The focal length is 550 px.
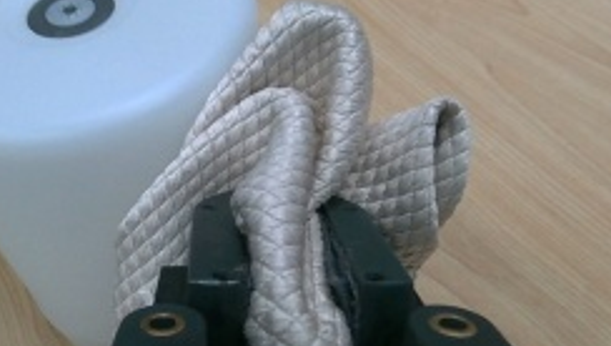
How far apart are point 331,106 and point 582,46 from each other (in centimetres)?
25.0

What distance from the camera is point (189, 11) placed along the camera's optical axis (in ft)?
0.396

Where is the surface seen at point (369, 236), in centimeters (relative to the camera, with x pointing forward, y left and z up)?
(8.9, -1.0, -1.0)

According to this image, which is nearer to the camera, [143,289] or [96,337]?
[143,289]

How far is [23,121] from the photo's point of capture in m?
0.099

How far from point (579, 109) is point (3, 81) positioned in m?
0.253

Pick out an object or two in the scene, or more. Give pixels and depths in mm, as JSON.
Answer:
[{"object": "cylinder", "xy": [61, 91], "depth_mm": 104}, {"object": "cloth", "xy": [296, 101], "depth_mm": 95}]

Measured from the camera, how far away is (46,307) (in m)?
0.155

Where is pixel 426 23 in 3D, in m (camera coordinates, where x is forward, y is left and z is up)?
(0.313, -0.064, 0.081)

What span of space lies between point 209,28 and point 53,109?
0.118 ft

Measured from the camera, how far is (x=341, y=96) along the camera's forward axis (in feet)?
0.324

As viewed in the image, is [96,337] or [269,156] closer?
[269,156]

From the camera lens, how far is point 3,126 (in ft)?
0.324

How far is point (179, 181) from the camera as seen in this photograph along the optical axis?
9.4cm

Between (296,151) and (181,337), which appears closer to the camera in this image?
(181,337)

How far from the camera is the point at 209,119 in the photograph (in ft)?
0.311

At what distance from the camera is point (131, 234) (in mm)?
96

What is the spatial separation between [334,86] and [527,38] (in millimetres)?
240
